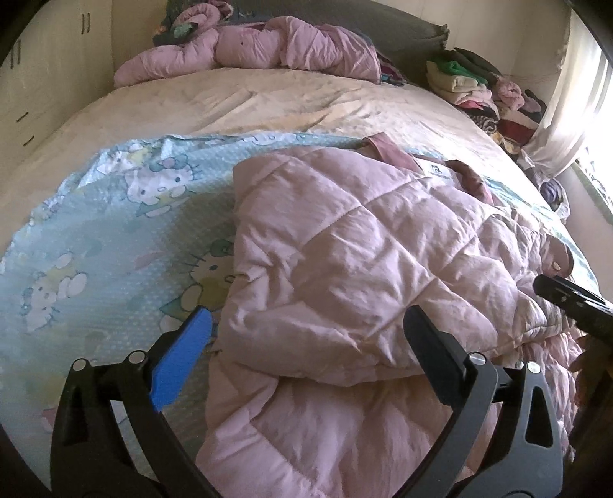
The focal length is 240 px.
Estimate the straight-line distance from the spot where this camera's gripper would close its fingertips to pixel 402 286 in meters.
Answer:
0.058

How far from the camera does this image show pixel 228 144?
0.288 metres

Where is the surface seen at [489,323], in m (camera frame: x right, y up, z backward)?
(0.120, -0.052, -0.113)

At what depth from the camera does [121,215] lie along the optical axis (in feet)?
0.710

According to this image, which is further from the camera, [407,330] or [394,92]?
[394,92]

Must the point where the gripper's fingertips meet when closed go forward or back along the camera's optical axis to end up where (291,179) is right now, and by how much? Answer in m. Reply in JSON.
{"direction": "forward", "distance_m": 0.045}

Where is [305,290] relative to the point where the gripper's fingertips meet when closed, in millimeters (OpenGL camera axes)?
(0, 9, -2)

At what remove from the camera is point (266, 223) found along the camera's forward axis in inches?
6.28

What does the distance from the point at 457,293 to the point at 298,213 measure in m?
0.120

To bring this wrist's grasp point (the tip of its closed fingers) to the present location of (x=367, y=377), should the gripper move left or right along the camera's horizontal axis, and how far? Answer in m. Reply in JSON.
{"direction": "right", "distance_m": 0.033}

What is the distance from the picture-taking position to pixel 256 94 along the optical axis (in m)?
0.550

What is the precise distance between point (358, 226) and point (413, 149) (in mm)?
324

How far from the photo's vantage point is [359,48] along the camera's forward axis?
774 mm

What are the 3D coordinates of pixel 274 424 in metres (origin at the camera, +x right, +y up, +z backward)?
(-0.017, -0.099, -0.102)

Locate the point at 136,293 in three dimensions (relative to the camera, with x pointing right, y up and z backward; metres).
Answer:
(-0.150, -0.043, -0.166)

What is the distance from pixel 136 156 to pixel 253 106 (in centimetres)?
29.7

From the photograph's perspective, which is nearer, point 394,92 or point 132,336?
point 132,336

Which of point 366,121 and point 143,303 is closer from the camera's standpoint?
point 143,303

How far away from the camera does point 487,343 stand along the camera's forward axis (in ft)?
0.355

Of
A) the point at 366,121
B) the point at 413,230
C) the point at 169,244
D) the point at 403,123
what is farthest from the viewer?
the point at 403,123

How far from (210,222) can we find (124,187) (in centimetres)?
15.6

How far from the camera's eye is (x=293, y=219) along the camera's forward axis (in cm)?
15.8

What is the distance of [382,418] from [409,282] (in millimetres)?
87

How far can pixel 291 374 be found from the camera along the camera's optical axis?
0.117 meters

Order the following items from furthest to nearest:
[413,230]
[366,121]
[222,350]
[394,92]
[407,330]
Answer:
[394,92] → [366,121] → [413,230] → [222,350] → [407,330]

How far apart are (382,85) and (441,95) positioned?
65.2cm

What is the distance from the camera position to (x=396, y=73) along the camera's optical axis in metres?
1.012
